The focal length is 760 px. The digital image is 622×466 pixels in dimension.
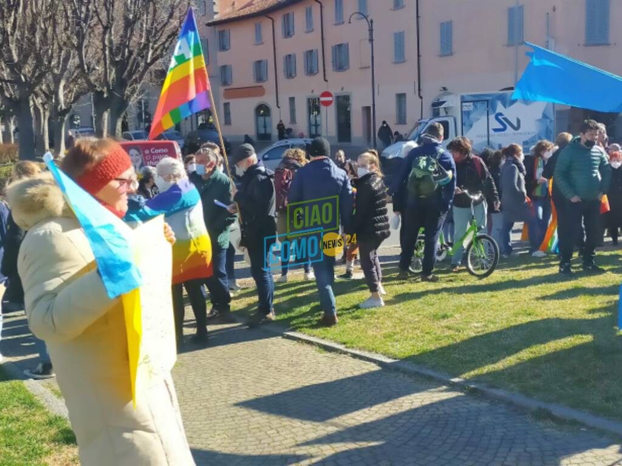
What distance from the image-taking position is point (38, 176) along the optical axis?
2.96 meters

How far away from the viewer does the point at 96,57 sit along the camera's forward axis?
112 feet

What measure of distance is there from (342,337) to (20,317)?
4376mm

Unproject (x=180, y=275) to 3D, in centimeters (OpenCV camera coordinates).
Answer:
(-118, 38, 680)

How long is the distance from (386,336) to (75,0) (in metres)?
22.9

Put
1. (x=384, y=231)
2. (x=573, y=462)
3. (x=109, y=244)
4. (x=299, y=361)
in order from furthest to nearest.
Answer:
(x=384, y=231) > (x=299, y=361) > (x=573, y=462) > (x=109, y=244)

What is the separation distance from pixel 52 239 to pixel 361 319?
18.7ft

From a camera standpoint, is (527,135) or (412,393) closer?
(412,393)

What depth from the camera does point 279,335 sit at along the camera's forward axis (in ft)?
25.9

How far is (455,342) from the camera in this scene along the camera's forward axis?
6953 mm

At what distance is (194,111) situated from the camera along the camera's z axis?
832 centimetres

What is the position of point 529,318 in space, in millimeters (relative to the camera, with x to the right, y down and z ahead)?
(2196, 862, 7602)

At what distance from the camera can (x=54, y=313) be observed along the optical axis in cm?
249

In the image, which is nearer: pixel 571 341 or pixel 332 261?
pixel 571 341

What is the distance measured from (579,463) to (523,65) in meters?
32.5

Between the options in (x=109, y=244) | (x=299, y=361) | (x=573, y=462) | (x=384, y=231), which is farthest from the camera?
(x=384, y=231)

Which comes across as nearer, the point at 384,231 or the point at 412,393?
the point at 412,393

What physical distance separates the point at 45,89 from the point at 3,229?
105ft

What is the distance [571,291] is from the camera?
8.80 meters

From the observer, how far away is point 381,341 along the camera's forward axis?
23.5 ft

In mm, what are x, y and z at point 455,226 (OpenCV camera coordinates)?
(1994, -88, 10430)

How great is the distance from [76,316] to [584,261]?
8.66 metres

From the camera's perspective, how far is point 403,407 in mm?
5570
